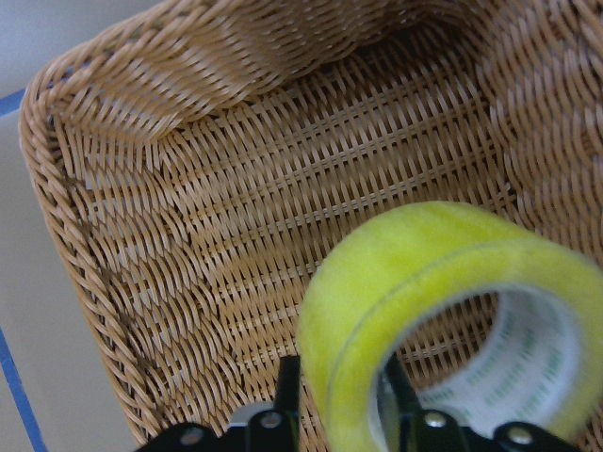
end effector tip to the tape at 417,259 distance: 54 mm
